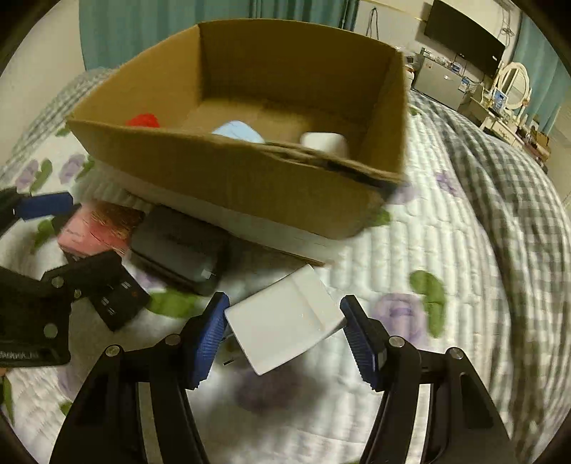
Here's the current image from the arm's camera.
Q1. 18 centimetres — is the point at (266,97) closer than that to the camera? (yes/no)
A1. No

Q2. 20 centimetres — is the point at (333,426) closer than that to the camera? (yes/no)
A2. Yes

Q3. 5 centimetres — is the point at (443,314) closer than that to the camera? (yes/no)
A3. No

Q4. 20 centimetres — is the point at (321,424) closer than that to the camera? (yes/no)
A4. Yes

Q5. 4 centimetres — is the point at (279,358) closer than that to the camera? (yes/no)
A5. No

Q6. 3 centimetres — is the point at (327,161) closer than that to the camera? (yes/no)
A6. No

